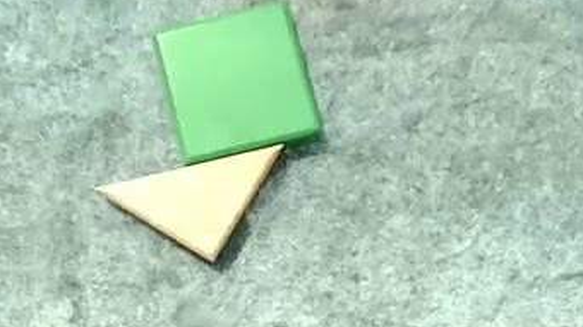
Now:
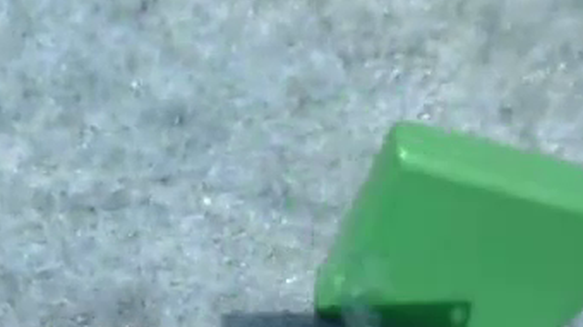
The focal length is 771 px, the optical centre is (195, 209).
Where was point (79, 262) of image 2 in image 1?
[76, 103]
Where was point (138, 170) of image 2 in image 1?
[93, 39]
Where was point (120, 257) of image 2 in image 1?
[99, 93]
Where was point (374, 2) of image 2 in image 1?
out of view
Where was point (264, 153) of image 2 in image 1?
[160, 6]
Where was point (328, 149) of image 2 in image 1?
out of view
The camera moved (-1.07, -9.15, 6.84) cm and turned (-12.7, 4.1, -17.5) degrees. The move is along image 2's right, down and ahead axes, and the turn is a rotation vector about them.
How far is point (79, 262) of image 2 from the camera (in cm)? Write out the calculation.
Match in image 1: (76, 103)
Lens distortion: small
Without the rotation = (76, 103) rotated by (12.7, -4.1, 17.5) degrees = (78, -123)
Shift in y = -123 - 262 = -385 px
Pixels from centre = -123 - 209 = -332 px
Depth = (focal length * move down - pixels from centre * move ahead) / shift = (771 * (-9.15) - (-332) * 6.84) / (-385) = (-7054.65 - (-2270.88)) / (-385) = -4783.77 / (-385) = 12.4 cm
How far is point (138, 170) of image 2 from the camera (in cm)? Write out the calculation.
Match in image 1: (93, 39)
Lens distortion: small
Without the rotation = (93, 39) rotated by (12.7, -4.1, 17.5) degrees = (115, -188)
Shift in y = -188 - 170 = -358 px
Pixels from centre = -188 - 209 = -397 px
Depth = (focal length * move down - pixels from centre * move ahead) / shift = (771 * (-9.15) - (-397) * 6.84) / (-358) = (-7054.65 - (-2715.48)) / (-358) = -4339.17 / (-358) = 12.1 cm
